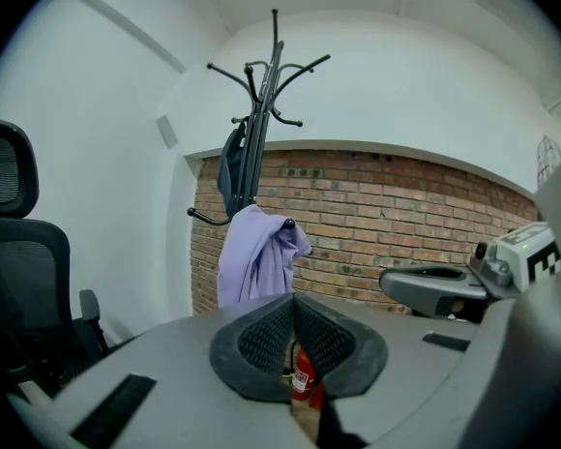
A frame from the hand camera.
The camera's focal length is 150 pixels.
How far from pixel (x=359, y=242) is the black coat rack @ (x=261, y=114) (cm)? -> approx 64.6 cm
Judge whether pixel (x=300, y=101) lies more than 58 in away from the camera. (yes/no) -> no
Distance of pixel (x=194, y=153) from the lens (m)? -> Maybe 0.833 m.
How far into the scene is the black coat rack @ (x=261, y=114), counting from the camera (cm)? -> Roughly 33.9 cm.
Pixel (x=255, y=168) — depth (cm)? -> It's about 35.3 cm away.
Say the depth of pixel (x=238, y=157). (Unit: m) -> 0.369 m, roughly.
